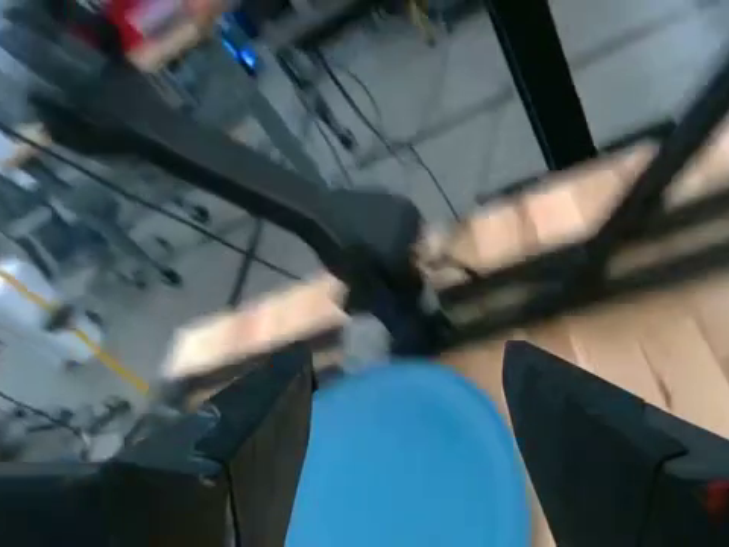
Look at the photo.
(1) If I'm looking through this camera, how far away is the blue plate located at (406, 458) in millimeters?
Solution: approx. 401 mm
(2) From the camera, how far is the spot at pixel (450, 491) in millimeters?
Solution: approx. 361 mm
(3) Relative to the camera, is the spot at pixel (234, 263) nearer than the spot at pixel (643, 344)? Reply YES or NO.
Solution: NO
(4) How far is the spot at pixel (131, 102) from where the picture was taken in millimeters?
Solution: approx. 377 mm
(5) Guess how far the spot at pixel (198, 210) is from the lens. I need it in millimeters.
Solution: approx. 3361 mm
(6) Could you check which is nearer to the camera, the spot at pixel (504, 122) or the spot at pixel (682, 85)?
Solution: the spot at pixel (682, 85)
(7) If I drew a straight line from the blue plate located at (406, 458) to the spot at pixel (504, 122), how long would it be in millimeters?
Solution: approx. 1977 mm
